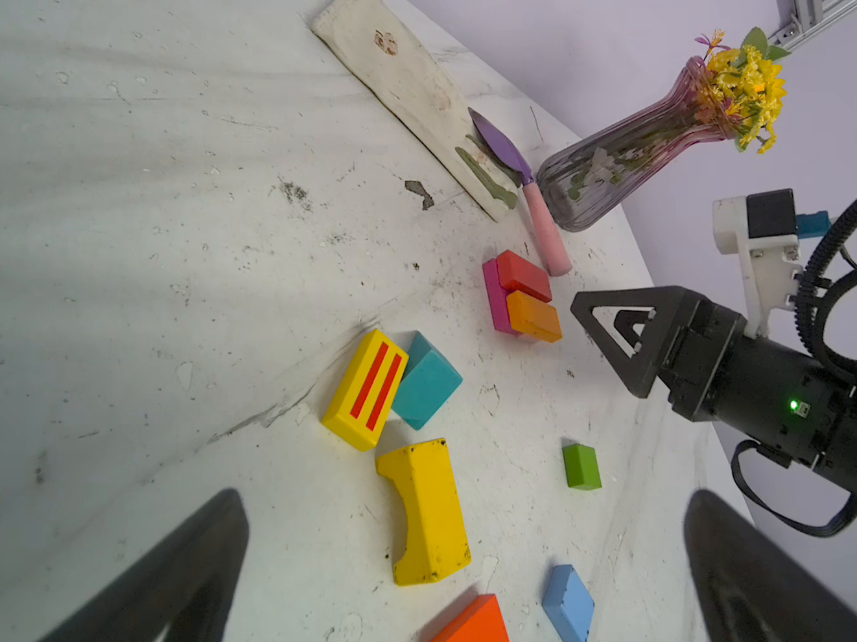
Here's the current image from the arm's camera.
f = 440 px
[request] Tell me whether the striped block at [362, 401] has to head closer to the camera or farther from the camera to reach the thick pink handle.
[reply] farther
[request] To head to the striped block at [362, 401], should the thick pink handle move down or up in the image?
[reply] down
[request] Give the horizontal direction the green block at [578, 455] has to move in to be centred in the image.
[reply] left
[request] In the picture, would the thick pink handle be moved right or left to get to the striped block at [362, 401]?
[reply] left
